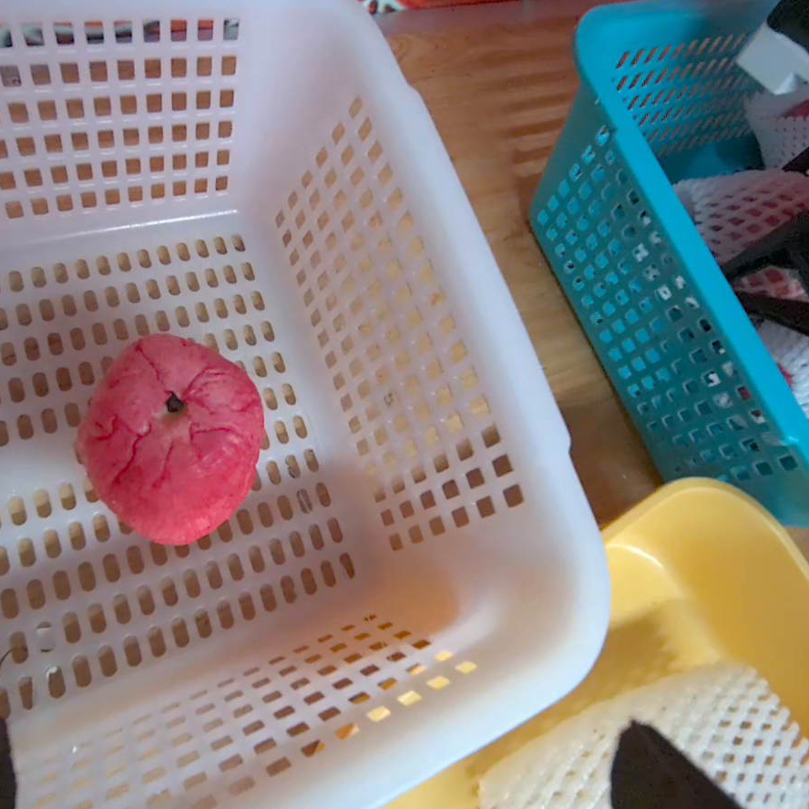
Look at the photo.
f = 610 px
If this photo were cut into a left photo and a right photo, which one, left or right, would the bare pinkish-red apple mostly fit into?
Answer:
left
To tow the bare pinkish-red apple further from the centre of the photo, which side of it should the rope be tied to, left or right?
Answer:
left
